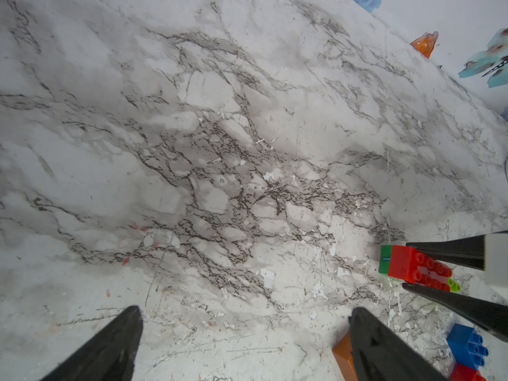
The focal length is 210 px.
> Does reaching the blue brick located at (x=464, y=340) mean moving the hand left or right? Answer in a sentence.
To line up with the blue brick located at (x=464, y=340), the gripper must shift right.
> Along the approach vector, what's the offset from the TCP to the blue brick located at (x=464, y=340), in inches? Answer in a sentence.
The blue brick located at (x=464, y=340) lies ahead of the gripper tips, along the gripper axis, by 3.7 in.
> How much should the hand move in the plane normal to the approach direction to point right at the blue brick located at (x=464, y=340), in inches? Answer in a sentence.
The in-plane displacement from the gripper axis to the blue brick located at (x=464, y=340) amounts to 10.6 in right and 7.0 in down.
